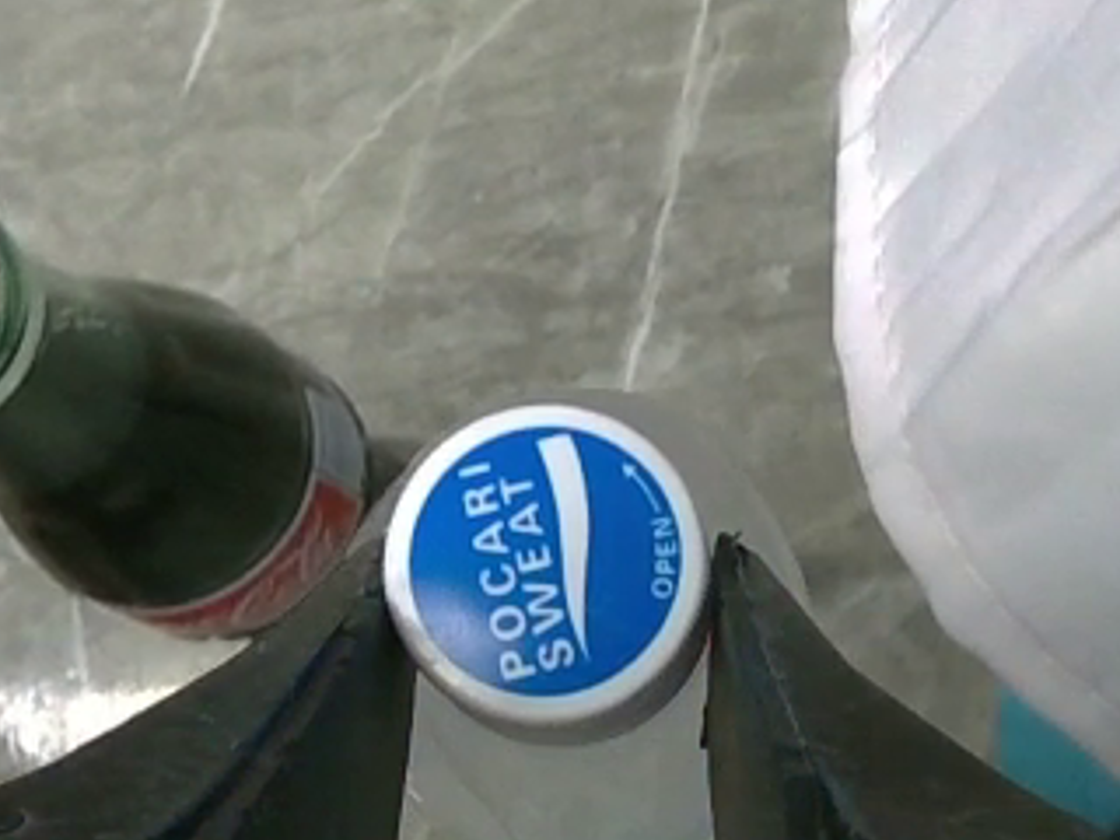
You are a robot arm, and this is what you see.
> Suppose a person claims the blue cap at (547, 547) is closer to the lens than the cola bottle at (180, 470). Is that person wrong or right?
right
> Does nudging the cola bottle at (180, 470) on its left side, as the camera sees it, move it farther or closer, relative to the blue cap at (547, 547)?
closer
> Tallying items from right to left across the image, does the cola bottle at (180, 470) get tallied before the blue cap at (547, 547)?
no
